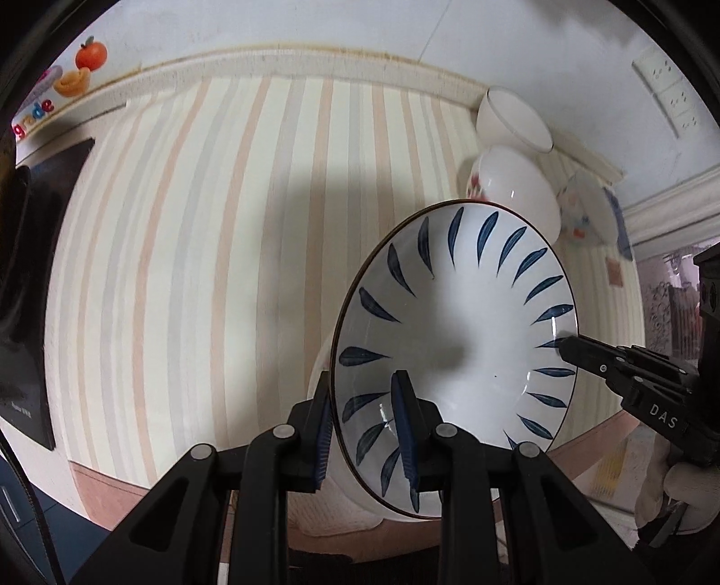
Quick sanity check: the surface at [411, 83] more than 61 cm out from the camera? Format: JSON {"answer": false}
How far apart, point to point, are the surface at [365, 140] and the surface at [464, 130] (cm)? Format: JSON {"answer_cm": 15.0}
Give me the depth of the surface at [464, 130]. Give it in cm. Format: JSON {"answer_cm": 29.7}
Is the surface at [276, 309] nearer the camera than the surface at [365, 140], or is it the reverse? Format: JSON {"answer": "surface at [276, 309]"}
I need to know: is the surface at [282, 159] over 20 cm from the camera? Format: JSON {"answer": true}
